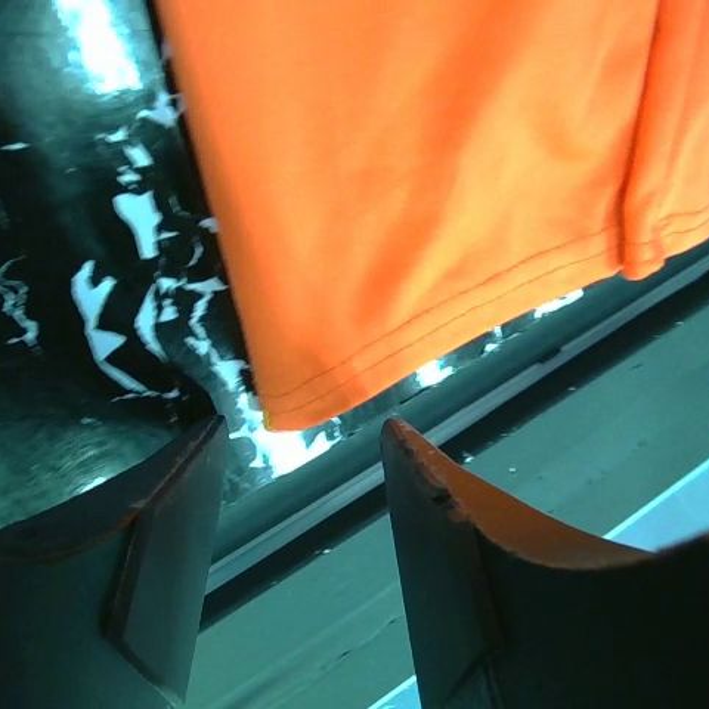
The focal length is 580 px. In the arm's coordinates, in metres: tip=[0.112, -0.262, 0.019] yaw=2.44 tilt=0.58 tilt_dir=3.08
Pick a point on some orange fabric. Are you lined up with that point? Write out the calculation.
Orange fabric: at (426, 169)
Where the gripper would land: (295, 428)
Gap right in the picture: about 0.036 m
Gap up in the picture: about 0.063 m
Picture right, in the arm's axes = (cos(yaw), sin(yaw)) = (cos(2.44), sin(2.44)) = (-0.764, 0.645)
Picture up, in the arm's axes = (-sin(yaw), cos(yaw)) = (-0.645, -0.764)
Move = gap right * picture right + gap up * picture up = 0.036 * (-0.764, 0.645) + 0.063 * (-0.645, -0.764) = (-0.068, -0.025) m
Target = tip + move = (0.112, -0.262) + (-0.068, -0.025) = (0.044, -0.287) m
Length of the move = sqrt((-0.068)^2 + (-0.025)^2) = 0.072 m
Lined up (within 0.02 m)? 0.072 >= 0.02, so no
